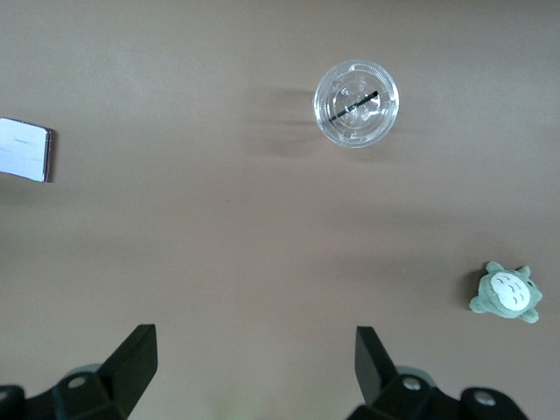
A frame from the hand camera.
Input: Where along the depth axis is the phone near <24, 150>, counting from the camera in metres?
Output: 0.526 m.
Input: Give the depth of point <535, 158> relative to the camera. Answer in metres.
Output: 0.545 m.
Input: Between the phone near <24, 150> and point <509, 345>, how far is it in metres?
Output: 0.898 m.
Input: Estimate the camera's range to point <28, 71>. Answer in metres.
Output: 0.515 m.
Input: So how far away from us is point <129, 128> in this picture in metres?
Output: 0.533 m.
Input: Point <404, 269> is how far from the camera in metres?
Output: 0.587 m.
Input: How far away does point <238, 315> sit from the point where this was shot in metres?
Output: 0.606 m.
